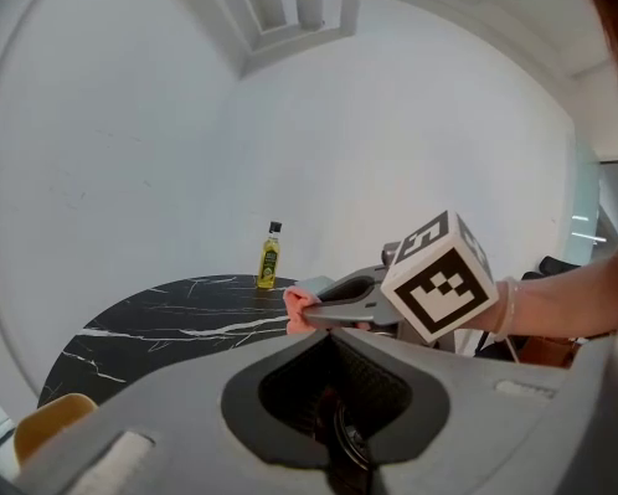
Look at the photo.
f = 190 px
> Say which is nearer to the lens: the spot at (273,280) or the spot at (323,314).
The spot at (323,314)
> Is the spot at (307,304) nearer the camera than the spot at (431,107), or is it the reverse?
The spot at (307,304)
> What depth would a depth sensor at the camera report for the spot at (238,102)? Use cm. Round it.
Around 83 centimeters
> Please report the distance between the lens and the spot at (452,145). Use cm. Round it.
Around 76 centimeters
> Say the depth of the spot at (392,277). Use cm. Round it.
Around 12 centimeters
